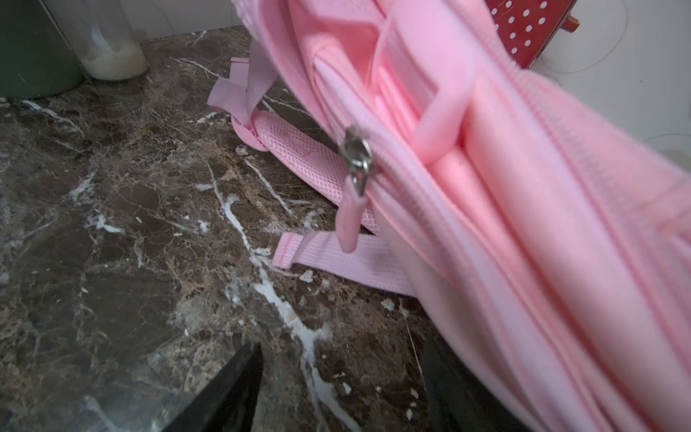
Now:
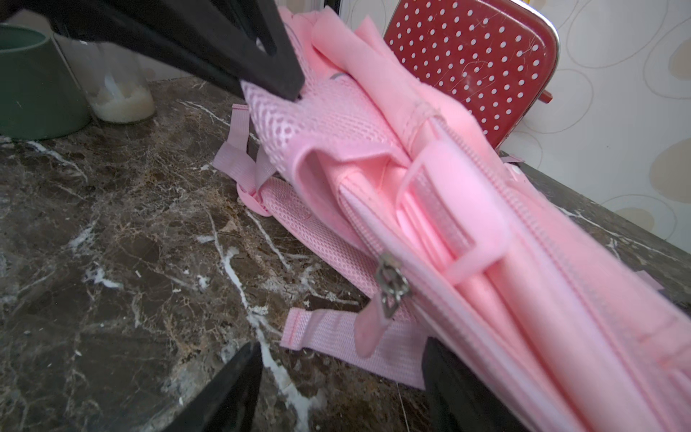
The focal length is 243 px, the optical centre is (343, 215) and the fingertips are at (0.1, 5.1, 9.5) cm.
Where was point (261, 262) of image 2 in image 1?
[262, 208]
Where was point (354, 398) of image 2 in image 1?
[361, 330]
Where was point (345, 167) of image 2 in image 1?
[323, 36]
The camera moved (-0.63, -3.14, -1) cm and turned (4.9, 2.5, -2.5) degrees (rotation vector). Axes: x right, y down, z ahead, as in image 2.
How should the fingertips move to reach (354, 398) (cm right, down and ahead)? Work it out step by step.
In image 1: (361, 330)
Lens distortion: small, but non-square pixels can throw off triangulation
Depth by eye: about 16.9 cm
Right of the camera: about 0.8 cm
Down from the camera: about 11.9 cm
Offset = (right, down, depth) - fingertips = (0.8, 11.9, 16.9) - (0.1, 5.1, 9.5) = (0.7, 6.8, 7.4) cm
Between the fingers? no
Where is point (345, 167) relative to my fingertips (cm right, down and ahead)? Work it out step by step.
In image 1: (323, 36)
Lens distortion: small
Corrected for the turn = (323, 36) rotated by (-4.9, -2.5, 2.5) degrees = (321, 65)
Parallax in y = 65 - 167 = -102 px
Pixels from centre = 65 - 215 = -150 px
Depth = (focal length * move down - pixels from centre * move ahead) / parallax = (243 * (-3.14) - (-150) * (-1)) / (-102) = (-763.02 - 150) / (-102) = -913.02 / (-102) = 9.0 cm
Right of the camera = (x - centre x) * depth / focal length = (345 - 343) * 9.0 / 243 = 0.1 cm
Down from the camera = (y - centre y) * depth / focal length = (167 - 215) * 9.0 / 243 = -1.8 cm
Offset = (right, down, depth) - fingertips = (0.1, -1.8, 9.0) - (0.1, 5.1, 9.5) = (0.0, -6.9, -0.5) cm
Between the fingers? no
